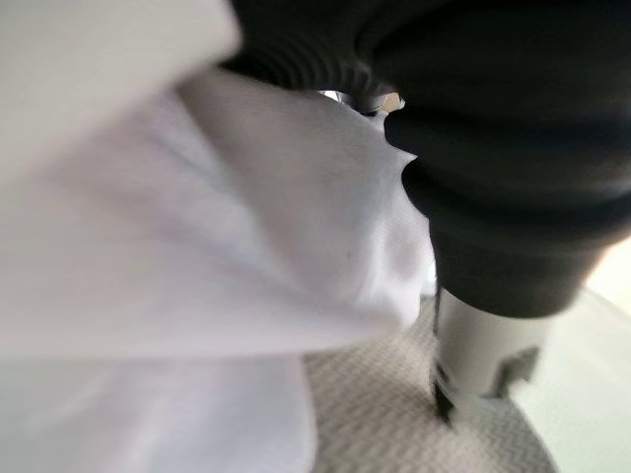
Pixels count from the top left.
Q: Less than 2 inches from the camera: is that where the surface at x=68, y=430 is? True or false?
A: false
Q: what is distance of the surface at x=182, y=322 to the camera
(Unit: inches) Tell me briefly.
A: About 2.7 inches from the camera.
Q: i need the depth for the surface at x=105, y=380
(Unit: inches) Answer in a sentence.
A: The surface at x=105, y=380 sits about 2.5 inches away.
Q: Could you tell me how far apart the surface at x=182, y=322 and the surface at x=67, y=399 really are? (Unit: inches) Answer in a sentence.
A: My estimate is 0.9 inches.
